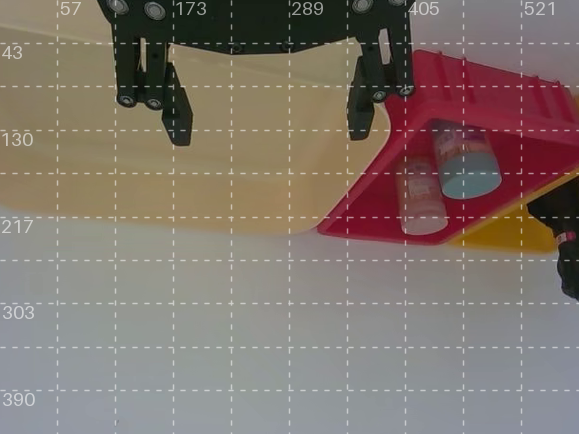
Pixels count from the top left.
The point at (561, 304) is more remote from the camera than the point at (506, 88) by 0.232 metres.
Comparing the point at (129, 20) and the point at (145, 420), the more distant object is the point at (145, 420).
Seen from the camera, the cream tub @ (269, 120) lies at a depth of 0.382 metres.
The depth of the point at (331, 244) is 0.481 metres.
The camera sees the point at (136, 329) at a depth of 0.375 metres.
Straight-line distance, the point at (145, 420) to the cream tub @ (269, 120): 0.311 metres.
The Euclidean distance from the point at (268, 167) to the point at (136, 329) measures 0.229 metres.
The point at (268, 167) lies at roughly 0.450 metres from the camera.
